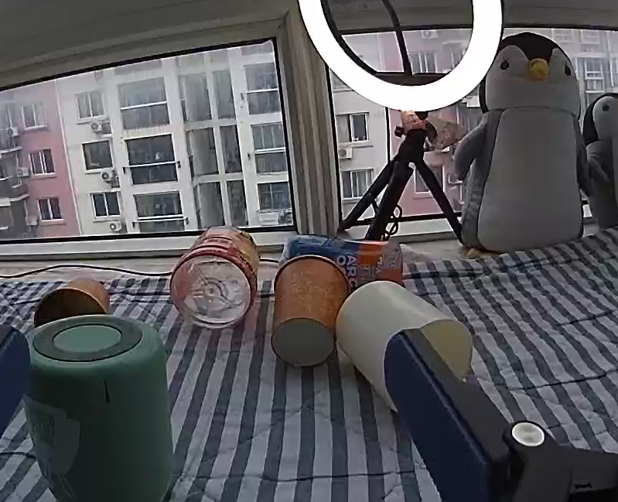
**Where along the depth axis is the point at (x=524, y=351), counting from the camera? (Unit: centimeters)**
Maybe 37.8 centimeters.

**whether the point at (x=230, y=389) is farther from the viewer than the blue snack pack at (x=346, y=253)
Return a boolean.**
False

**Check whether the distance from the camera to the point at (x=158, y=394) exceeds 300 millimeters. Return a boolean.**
False

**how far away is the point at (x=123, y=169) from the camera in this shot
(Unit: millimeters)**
Depth: 729 millimeters.

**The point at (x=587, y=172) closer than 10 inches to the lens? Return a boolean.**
False

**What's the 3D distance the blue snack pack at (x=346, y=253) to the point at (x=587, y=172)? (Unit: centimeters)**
approx 39.0 centimeters

